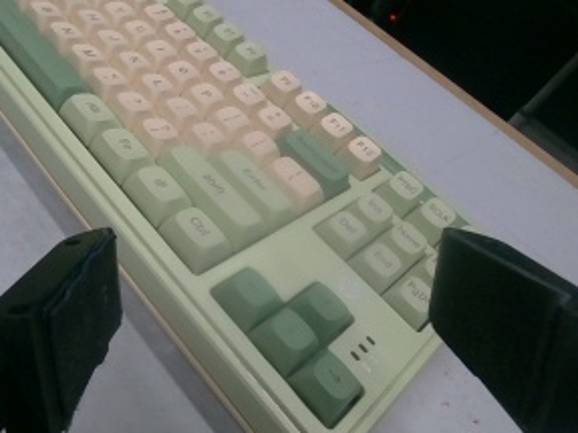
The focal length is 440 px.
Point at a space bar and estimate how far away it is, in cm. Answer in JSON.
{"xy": [53, 75], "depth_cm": 18.3}
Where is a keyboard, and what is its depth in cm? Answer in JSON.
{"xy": [278, 226], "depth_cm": 17.5}
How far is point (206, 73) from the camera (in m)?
0.221
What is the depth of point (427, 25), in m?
1.691
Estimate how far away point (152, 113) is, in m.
0.189
